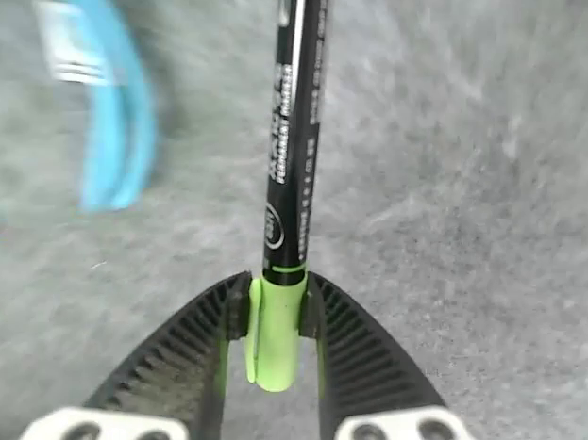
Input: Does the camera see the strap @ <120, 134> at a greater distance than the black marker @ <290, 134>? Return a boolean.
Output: true
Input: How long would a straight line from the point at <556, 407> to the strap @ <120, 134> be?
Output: 10.3 in
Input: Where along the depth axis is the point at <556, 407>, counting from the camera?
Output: 9.0 in
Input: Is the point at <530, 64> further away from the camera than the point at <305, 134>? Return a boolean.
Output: true
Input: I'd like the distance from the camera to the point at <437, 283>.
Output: 8.2 in
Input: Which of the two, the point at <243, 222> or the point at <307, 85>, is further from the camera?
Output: the point at <243, 222>
